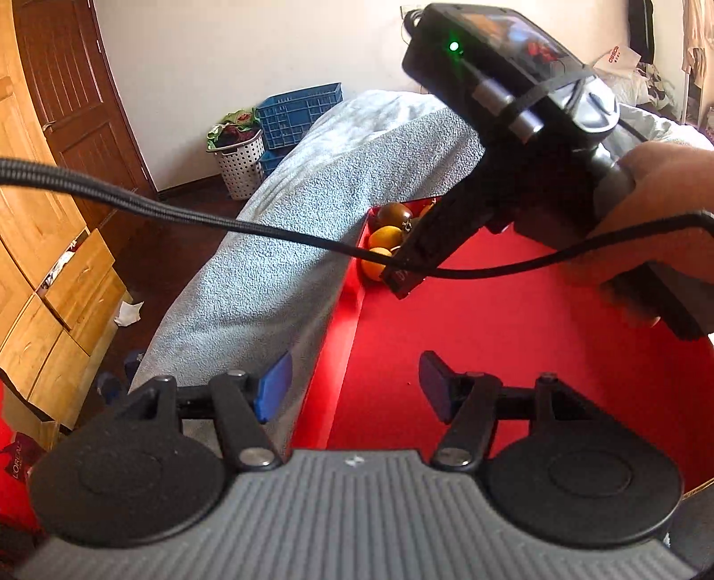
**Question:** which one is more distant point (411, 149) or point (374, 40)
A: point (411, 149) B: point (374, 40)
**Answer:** B

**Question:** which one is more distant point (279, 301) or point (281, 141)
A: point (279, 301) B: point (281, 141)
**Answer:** B

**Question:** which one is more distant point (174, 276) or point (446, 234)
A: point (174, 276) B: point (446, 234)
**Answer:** A

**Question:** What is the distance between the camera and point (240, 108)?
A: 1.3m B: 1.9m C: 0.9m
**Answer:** B

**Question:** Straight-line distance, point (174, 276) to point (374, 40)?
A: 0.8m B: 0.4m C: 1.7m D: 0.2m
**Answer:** C

